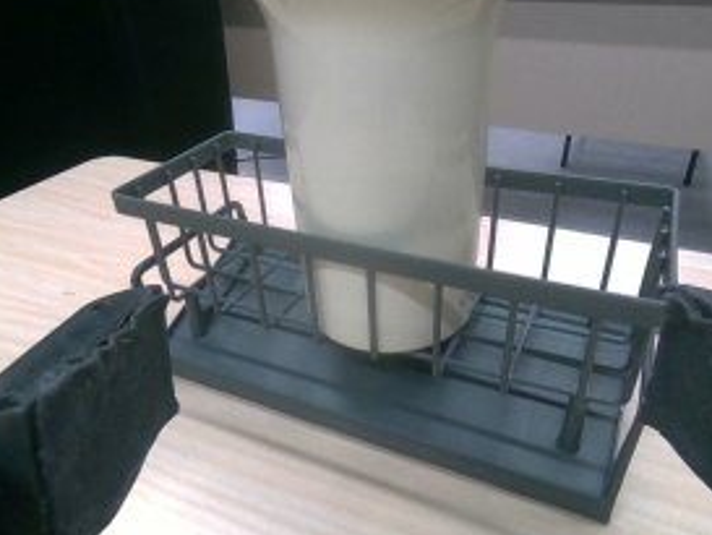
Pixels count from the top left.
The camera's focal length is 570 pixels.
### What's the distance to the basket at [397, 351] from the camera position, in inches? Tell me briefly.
Along the camera's viewing axis, the basket at [397, 351] is 9.4 inches out.

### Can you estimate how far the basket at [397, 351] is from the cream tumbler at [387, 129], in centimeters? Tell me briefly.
From the cream tumbler at [387, 129] to the basket at [397, 351] it is 9.6 centimeters.

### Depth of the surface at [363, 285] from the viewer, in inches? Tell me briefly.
The depth of the surface at [363, 285] is 8.8 inches.

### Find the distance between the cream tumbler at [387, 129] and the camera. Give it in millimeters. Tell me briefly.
The distance from the camera to the cream tumbler at [387, 129] is 187 millimeters.

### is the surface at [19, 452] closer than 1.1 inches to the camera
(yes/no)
No.

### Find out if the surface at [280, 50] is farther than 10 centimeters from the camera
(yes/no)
Yes.

